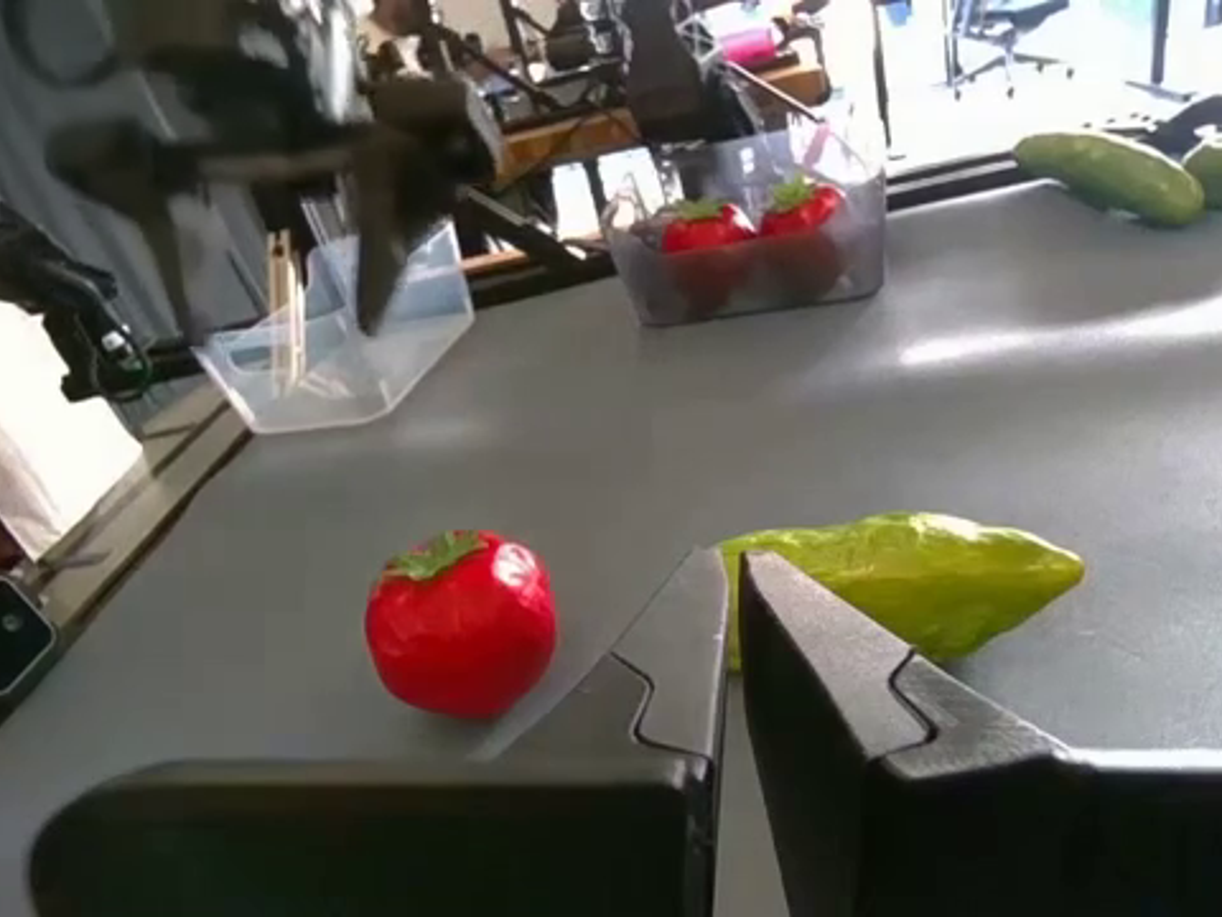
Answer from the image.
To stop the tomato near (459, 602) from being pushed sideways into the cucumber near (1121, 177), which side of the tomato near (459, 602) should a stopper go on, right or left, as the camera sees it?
right

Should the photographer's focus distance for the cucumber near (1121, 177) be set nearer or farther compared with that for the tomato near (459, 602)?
farther

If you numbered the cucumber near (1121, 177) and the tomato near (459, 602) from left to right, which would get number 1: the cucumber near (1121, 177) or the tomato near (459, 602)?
the tomato

